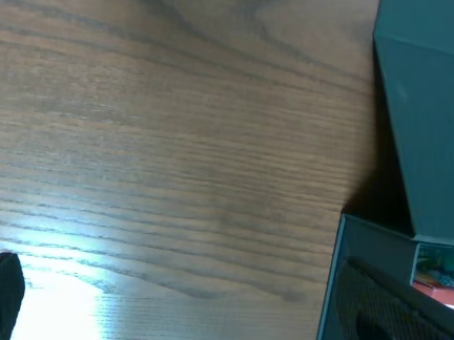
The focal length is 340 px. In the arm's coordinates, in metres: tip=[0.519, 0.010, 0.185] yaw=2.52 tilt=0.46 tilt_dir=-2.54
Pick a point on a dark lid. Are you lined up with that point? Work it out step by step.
Dark lid: pixel (444, 15)
Going straight down, the gripper lands at: (137, 185)
Offset right in the picture ≈ 0.282 m
Offset up in the picture ≈ 0.159 m
Picture right, in the arm's axes = (cos(yaw), sin(yaw)) = (cos(2.52), sin(2.52)) = (-0.813, 0.582)
Picture up, in the arm's axes = (-sin(yaw), cos(yaw)) = (-0.582, -0.813)
Move = offset right · picture right + offset up · picture up = 0.282 · (-0.813, 0.582) + 0.159 · (-0.582, -0.813) = (-0.322, 0.035) m
Goal = tip + move = (0.519, 0.010) + (-0.322, 0.035) = (0.197, 0.045) m
Length of the move = √((-0.322)² + 0.035²) = 0.324 m
Lined up (within 0.02 m)? 0.324 ≥ 0.02, so no
